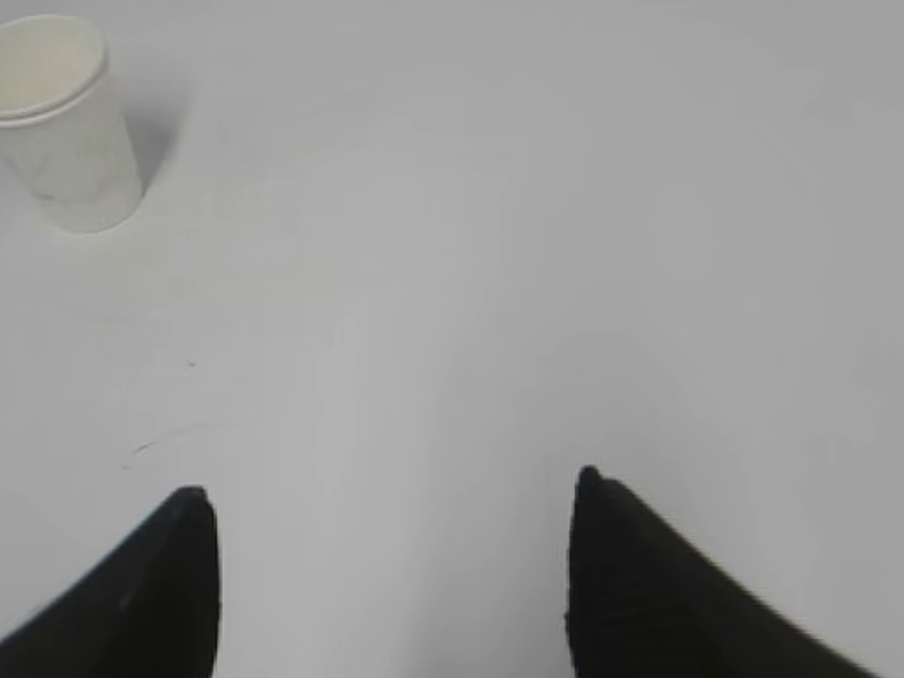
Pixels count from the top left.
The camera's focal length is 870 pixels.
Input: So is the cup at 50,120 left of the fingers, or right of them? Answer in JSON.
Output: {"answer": "left"}
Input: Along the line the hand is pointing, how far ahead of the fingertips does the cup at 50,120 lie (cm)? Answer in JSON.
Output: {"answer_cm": 31.0}
